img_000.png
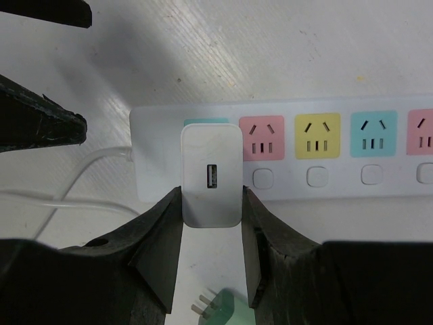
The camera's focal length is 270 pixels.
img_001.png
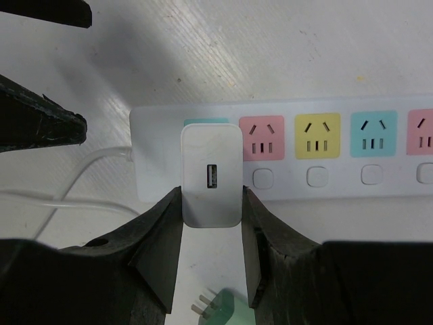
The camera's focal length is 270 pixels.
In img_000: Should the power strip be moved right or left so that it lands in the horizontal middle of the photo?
Left.
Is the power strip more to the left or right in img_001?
Right.
